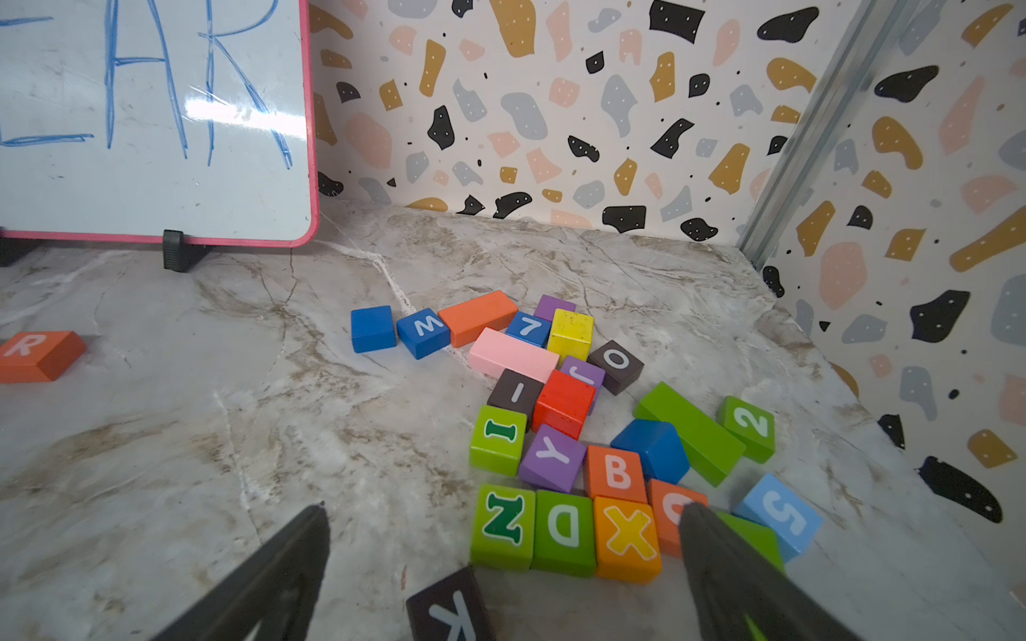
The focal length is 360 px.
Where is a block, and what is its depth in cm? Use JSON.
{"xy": [714, 450], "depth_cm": 21.3}
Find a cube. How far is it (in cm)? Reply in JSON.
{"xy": [564, 517], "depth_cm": 17.7}
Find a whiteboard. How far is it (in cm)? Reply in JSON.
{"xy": [158, 105], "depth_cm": 29.2}
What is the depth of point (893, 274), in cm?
31.3
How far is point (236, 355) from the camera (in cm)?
25.1
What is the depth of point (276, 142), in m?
0.307
